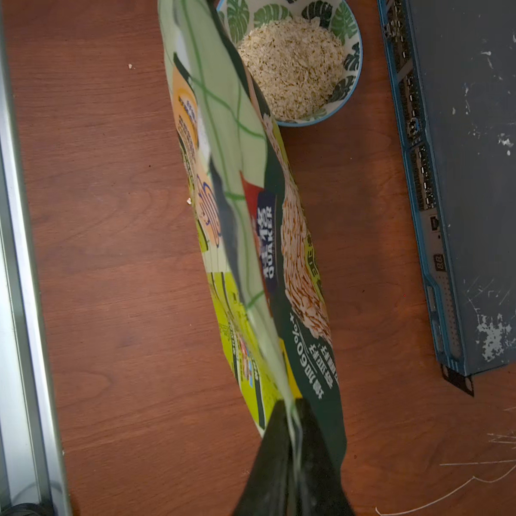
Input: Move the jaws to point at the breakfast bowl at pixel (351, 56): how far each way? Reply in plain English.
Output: Aiming the tool tip at the breakfast bowl at pixel (351, 56) without moving forward requires 0.045 m right and 0.118 m up.
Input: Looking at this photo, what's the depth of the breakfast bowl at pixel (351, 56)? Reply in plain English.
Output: Seen from the camera, the breakfast bowl at pixel (351, 56) lies at a depth of 0.248 m.
